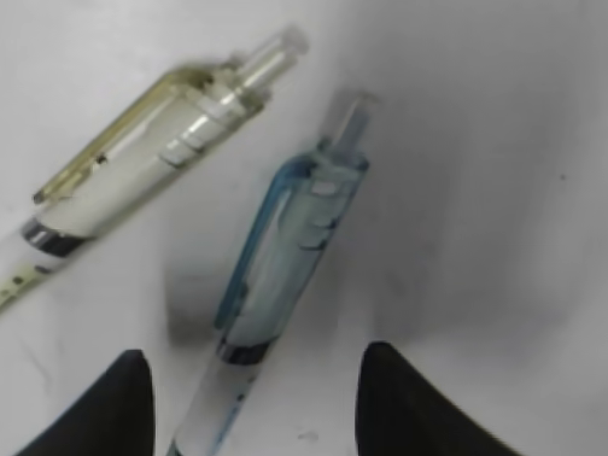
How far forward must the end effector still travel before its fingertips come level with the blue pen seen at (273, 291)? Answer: 1.0 cm
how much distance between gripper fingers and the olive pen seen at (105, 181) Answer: 5.1 cm
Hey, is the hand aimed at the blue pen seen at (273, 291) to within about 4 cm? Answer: yes
